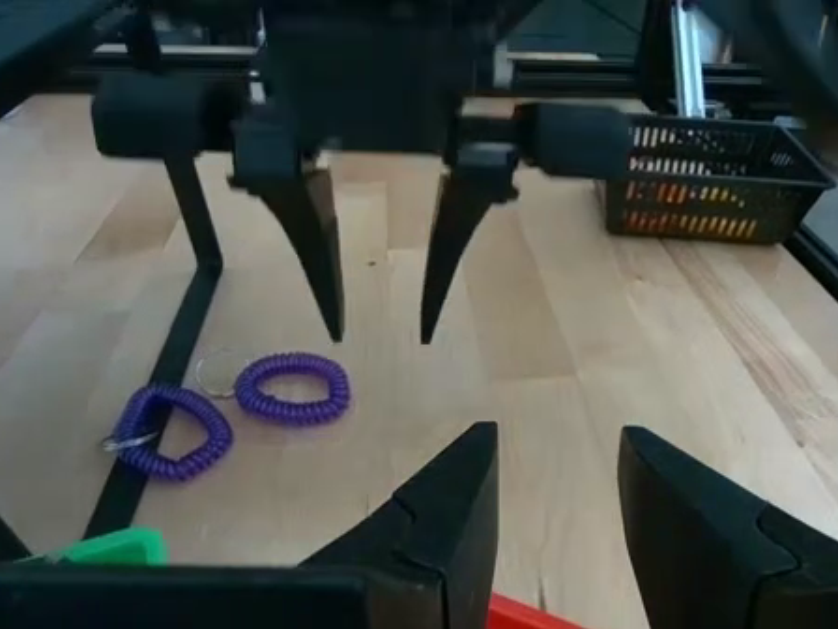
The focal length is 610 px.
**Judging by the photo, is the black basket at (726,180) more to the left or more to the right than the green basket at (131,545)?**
Right.

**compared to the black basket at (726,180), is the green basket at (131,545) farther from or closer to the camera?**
Closer.

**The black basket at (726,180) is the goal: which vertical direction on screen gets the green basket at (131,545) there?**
Up.

